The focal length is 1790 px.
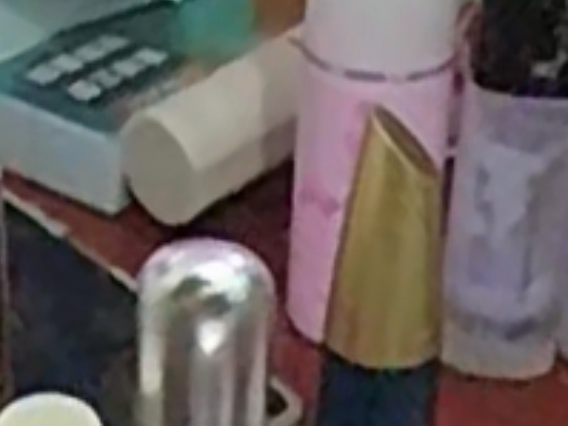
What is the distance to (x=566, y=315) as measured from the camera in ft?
1.52

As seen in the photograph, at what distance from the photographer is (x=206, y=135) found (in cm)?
49.6

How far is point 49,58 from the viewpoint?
1.824ft

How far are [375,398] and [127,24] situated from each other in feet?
0.82

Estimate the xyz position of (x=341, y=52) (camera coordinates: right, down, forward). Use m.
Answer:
(0.014, -0.039, 0.437)

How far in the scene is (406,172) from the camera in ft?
1.07

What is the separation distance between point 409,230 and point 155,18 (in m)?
0.27

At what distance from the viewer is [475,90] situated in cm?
43.6

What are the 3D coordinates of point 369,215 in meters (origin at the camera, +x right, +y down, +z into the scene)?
(0.016, 0.000, 0.329)

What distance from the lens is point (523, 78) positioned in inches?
16.85

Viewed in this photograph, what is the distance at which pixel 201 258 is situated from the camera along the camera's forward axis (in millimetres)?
314

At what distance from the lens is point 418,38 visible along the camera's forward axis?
437 millimetres

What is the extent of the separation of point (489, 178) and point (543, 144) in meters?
0.02

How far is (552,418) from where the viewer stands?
1.544ft

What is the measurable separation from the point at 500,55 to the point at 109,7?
0.569 ft

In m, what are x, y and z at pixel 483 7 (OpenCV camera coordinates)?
(0.047, -0.048, 0.426)
